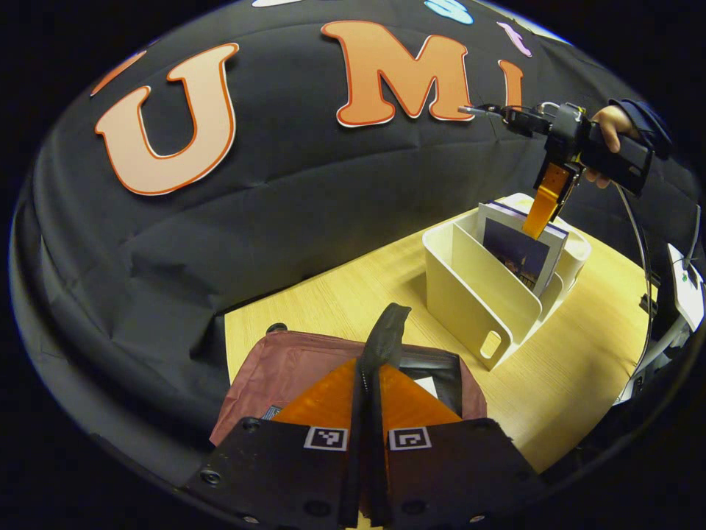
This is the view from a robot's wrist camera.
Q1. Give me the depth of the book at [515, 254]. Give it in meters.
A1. 0.34 m

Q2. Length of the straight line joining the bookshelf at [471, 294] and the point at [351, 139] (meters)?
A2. 0.37 m

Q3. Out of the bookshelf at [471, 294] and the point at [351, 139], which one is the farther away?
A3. The point at [351, 139]

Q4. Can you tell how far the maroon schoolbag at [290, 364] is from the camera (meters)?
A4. 0.33 m

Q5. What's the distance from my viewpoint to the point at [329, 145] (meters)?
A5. 0.37 m

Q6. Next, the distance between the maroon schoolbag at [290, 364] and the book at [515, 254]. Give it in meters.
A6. 0.43 m

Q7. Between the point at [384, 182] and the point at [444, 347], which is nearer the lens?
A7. The point at [444, 347]

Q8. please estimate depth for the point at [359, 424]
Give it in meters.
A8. 0.07 m

